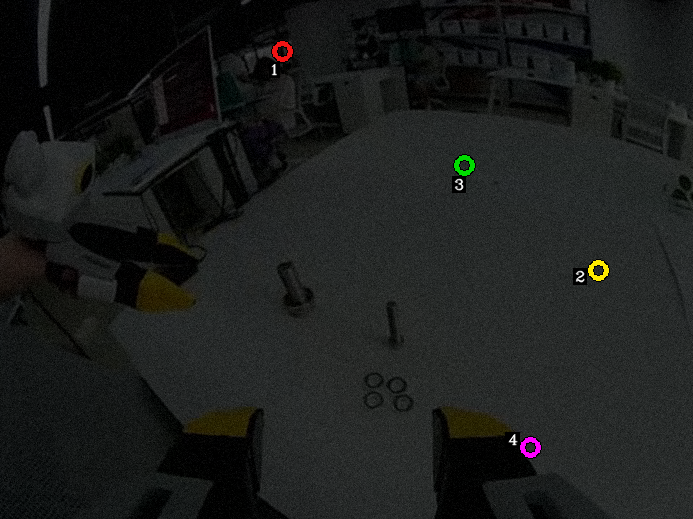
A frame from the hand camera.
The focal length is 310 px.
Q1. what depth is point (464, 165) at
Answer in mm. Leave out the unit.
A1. 595

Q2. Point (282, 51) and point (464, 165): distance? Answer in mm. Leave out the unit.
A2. 6050

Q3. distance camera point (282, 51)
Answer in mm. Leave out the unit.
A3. 4914

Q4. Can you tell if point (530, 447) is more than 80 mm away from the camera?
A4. yes

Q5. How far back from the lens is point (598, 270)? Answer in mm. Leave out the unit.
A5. 300

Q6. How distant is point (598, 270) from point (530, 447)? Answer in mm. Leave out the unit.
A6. 260

